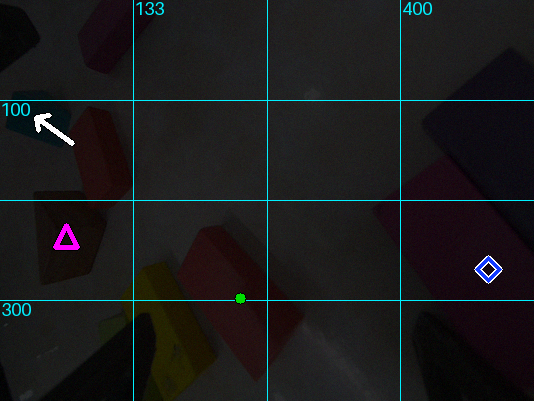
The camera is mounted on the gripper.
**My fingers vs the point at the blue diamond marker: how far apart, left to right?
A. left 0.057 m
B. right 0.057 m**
B

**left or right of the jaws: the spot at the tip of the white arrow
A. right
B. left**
B

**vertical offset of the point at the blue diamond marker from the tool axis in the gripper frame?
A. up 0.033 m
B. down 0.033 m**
A

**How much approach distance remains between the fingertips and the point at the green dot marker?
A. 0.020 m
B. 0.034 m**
A

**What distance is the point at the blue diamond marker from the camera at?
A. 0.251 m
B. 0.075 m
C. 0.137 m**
B

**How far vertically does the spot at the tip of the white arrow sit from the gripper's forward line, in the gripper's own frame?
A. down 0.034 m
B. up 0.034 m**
B

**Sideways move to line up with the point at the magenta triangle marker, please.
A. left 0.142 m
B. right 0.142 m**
A

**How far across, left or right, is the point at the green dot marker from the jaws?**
left 0.019 m

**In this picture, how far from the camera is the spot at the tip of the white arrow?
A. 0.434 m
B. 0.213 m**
B

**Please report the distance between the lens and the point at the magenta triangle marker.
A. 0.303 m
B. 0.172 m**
B

